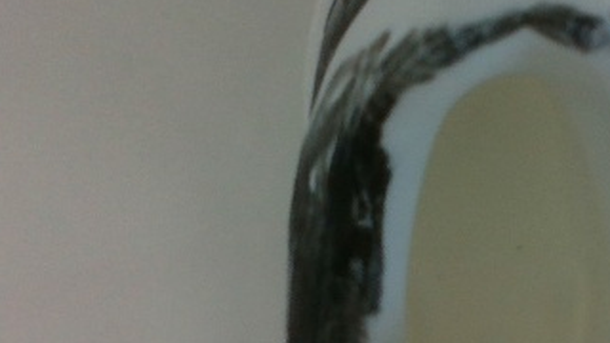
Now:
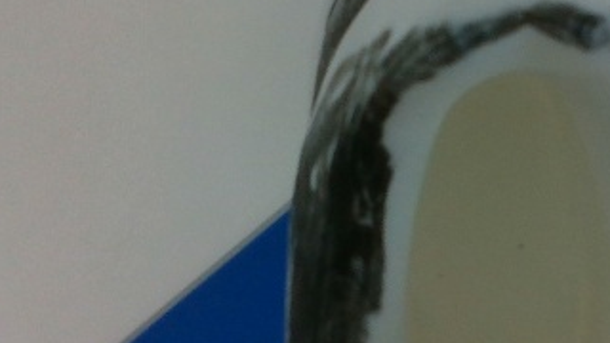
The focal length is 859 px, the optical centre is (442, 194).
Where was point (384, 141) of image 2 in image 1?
moved
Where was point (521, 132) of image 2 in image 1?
moved
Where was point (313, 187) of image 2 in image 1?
on the gripper
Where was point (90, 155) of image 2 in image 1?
out of view
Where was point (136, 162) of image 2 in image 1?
out of view
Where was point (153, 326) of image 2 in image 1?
out of view
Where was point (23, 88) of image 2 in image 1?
out of view
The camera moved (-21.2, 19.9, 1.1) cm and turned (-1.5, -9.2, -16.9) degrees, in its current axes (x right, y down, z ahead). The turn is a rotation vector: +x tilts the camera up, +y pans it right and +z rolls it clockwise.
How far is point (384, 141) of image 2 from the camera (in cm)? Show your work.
In image 1: it moved, so can't triangulate
Depth by eye ≈ 8.3 cm
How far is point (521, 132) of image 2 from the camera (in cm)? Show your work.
In image 1: it moved, so can't triangulate
Depth by eye ≈ 9.5 cm
